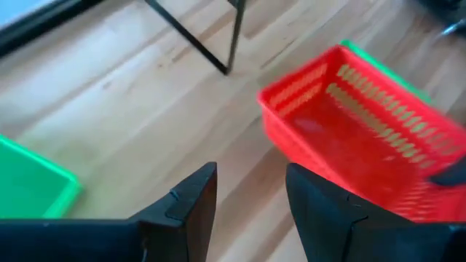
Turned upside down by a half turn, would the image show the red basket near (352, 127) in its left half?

Yes.

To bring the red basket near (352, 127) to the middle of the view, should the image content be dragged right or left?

Left.

